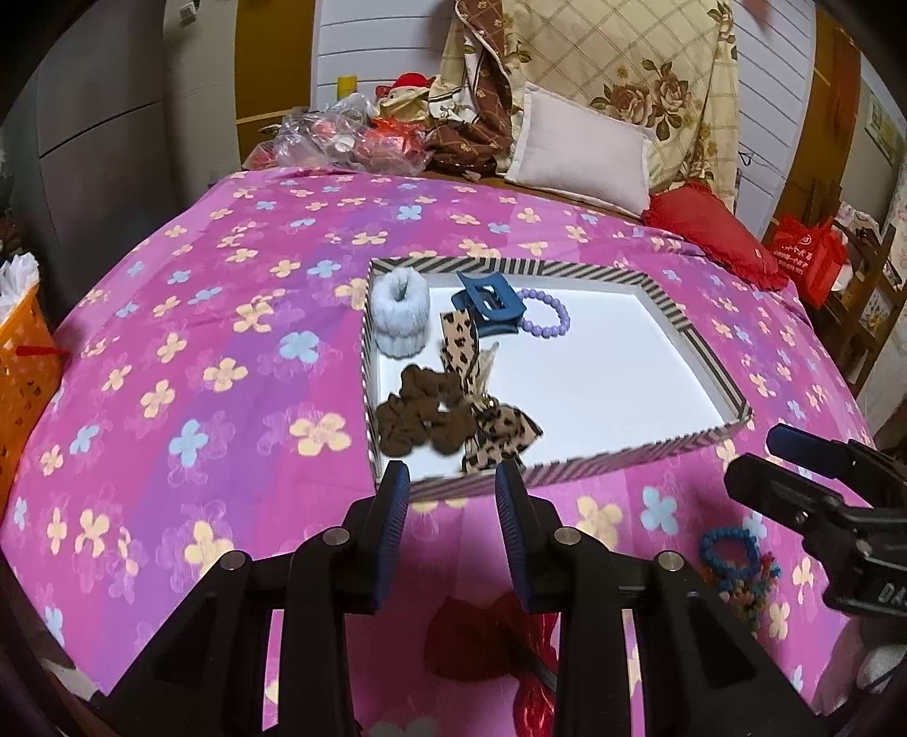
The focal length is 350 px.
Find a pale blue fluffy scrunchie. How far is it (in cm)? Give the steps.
Position in the image: (397, 318)
Opposite edges: (371, 313), (430, 313)
Size in pixels = 430 − 371 = 59 px
Actual size ≈ 4.5 cm
Distance from the camera = focal length × actual size / size in pixels = 350 × 4.5 / 59 = 26.7 cm
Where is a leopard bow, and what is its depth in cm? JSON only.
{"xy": [494, 431], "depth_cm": 20.0}
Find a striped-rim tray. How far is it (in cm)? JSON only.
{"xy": [652, 364], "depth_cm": 31.5}
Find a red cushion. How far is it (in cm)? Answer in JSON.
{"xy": [714, 232], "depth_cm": 60.1}
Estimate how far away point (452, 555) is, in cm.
18.4
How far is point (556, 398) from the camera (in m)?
0.269
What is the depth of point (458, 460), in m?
0.225
